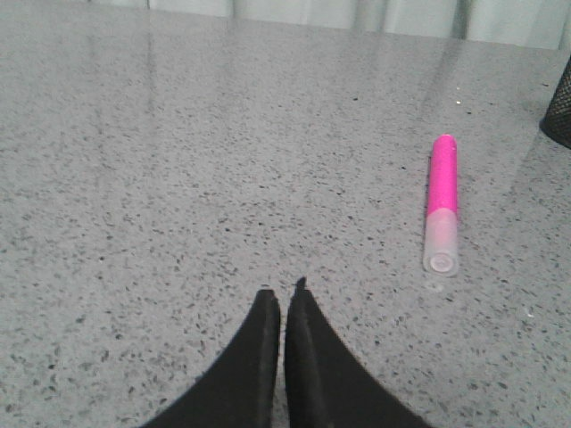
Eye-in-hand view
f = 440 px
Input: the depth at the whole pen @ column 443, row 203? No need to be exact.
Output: Close to 9 in.
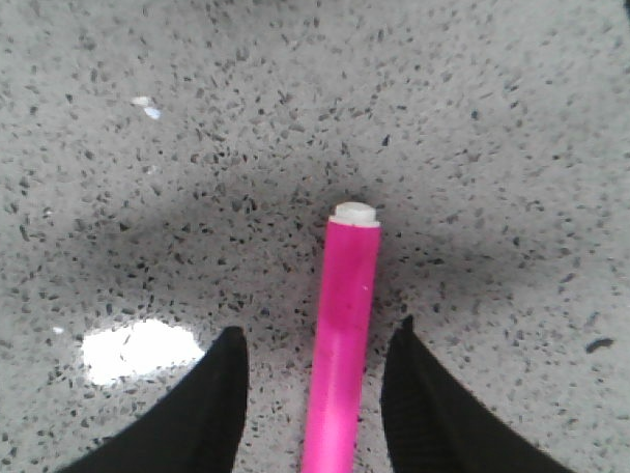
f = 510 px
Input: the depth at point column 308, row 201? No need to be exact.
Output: Close to 6 in.
